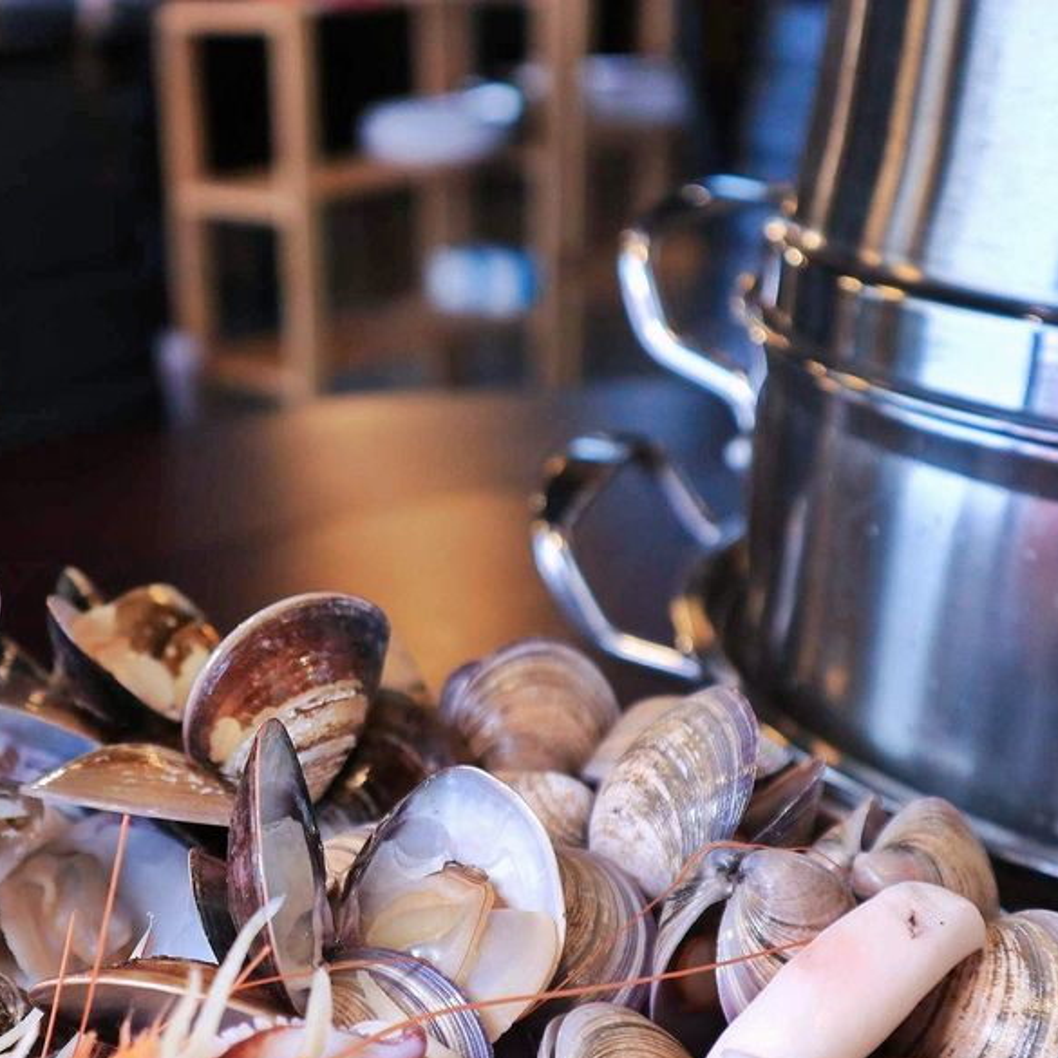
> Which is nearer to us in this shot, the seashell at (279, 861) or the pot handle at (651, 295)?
Pretty sure it's the seashell.
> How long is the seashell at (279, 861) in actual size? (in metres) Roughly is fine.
Around 0.04 m, longest side.
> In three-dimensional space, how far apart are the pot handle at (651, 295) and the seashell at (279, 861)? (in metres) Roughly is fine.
About 0.25 m apart.
